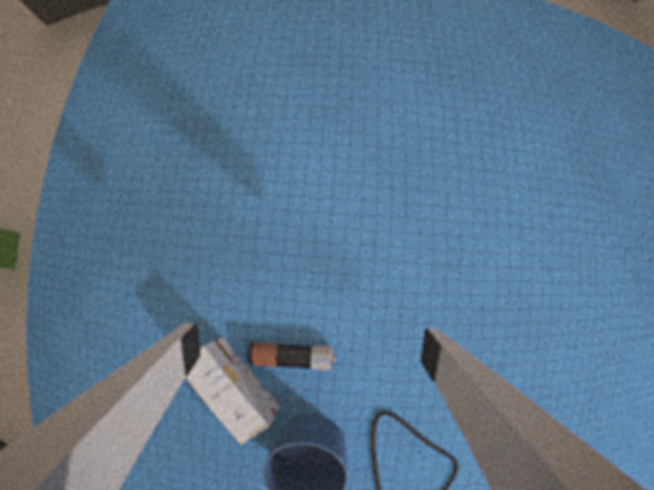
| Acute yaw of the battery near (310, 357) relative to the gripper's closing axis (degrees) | 0 |
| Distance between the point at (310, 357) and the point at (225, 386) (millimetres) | 51 |
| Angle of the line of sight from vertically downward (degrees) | 7 |
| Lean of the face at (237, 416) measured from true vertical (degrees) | 90 |
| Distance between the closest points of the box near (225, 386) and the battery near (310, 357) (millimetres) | 5 |
